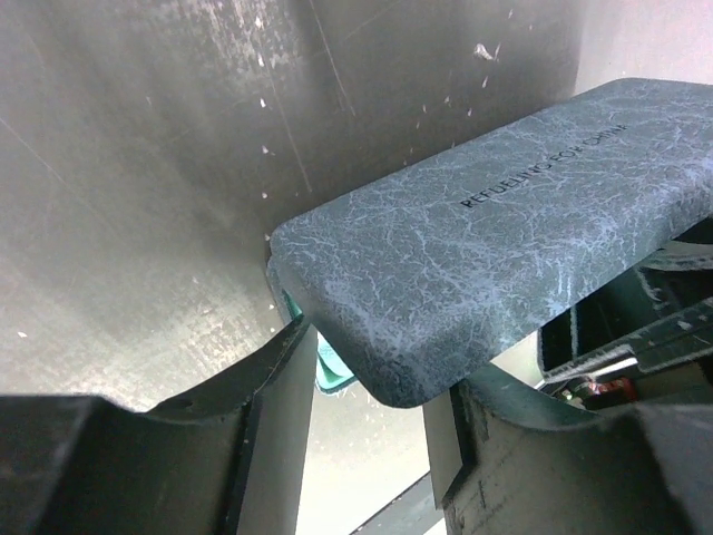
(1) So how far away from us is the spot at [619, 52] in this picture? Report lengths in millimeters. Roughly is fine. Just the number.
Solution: 195
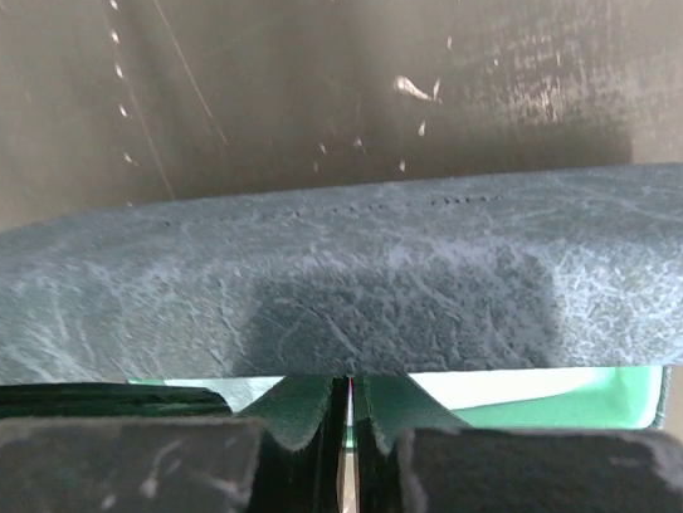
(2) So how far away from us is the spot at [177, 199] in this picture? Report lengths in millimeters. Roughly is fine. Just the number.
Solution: 152
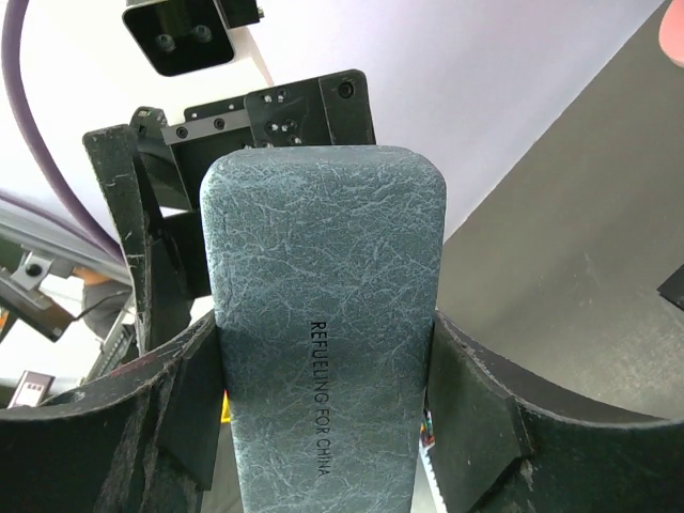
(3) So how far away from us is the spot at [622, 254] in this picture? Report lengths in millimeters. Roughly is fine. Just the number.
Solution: 484
